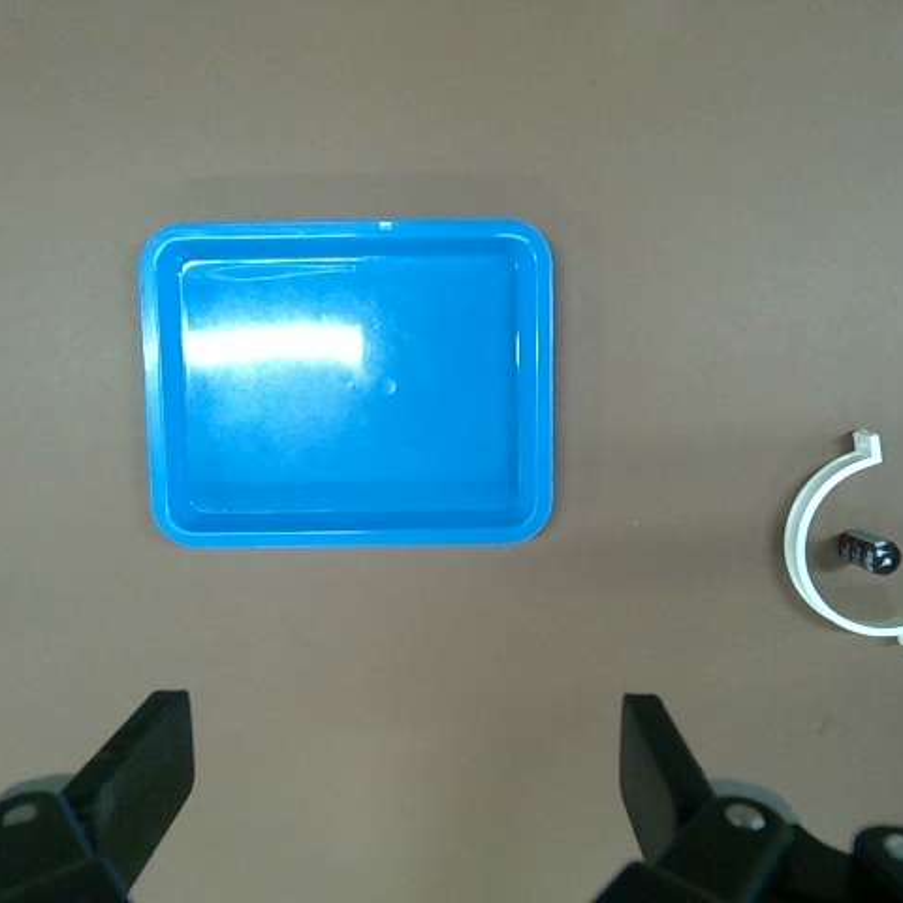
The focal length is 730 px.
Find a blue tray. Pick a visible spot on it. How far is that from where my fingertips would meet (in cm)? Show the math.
Where the fingertips would meet: pixel (406, 735), depth ~ 16.4 cm
Blue tray: pixel (350, 529), depth ~ 60.8 cm
Forward = object depth - fingertip depth = 60.8 - 16.4 = 44.4 cm
Right of the fingertips ~ -7.4 cm
Down from the fingertips ~ -0.4 cm
Straight-line distance = sqrt(forward**2 + right**2 + down**2) = sqrt(44.4**2 + (-7.4)**2 + (-0.4)**2) = 45.0 cm
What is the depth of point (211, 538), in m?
0.603
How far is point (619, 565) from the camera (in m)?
0.640
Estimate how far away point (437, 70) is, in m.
0.594
